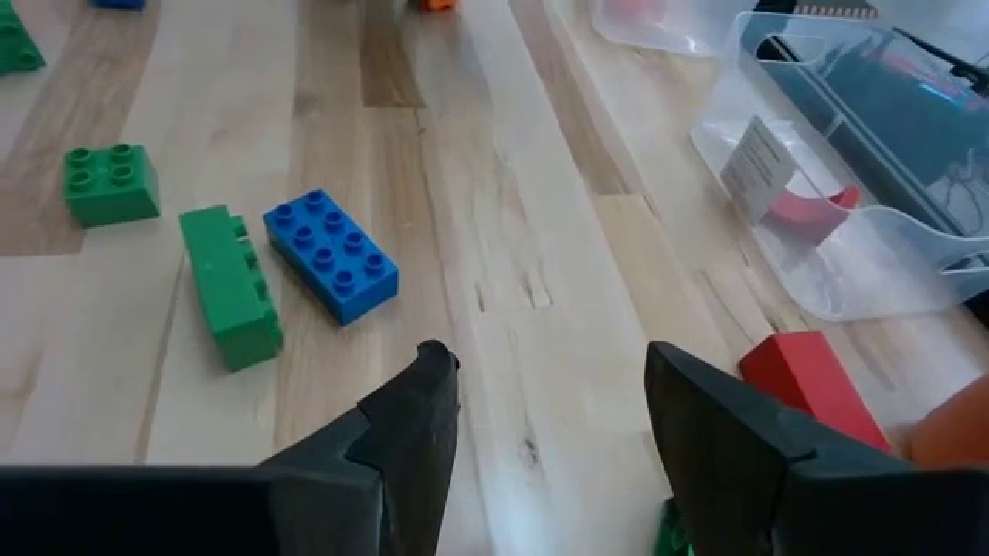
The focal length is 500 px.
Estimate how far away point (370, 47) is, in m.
0.37
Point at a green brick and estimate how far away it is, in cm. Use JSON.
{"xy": [22, 59], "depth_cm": 28.6}
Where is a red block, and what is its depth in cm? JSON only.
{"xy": [791, 368], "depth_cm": 22.4}
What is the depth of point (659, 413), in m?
0.10
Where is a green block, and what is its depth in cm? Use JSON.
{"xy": [238, 308], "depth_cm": 19.2}
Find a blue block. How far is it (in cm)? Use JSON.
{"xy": [348, 272], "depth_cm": 22.2}
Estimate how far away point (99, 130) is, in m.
0.27
